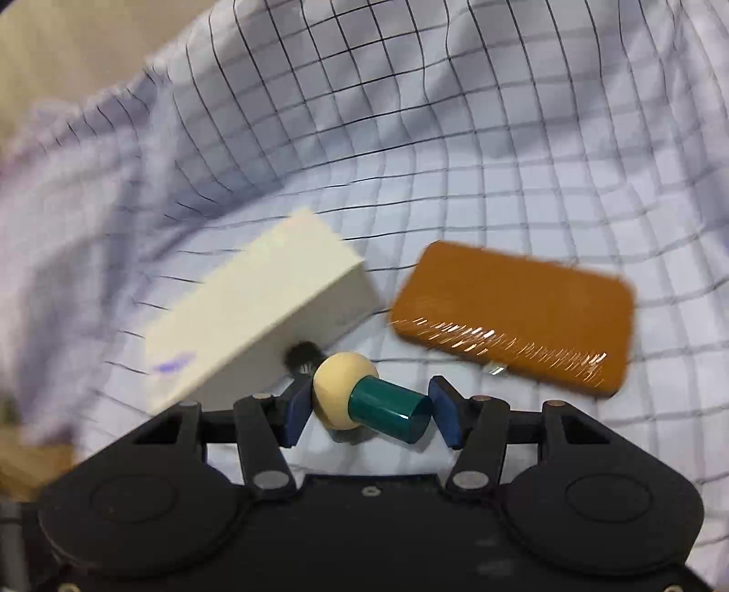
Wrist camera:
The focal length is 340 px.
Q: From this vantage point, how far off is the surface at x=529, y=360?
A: 165 millimeters
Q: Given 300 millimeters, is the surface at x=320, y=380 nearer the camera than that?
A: Yes
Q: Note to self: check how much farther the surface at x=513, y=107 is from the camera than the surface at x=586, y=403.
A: 95 millimeters
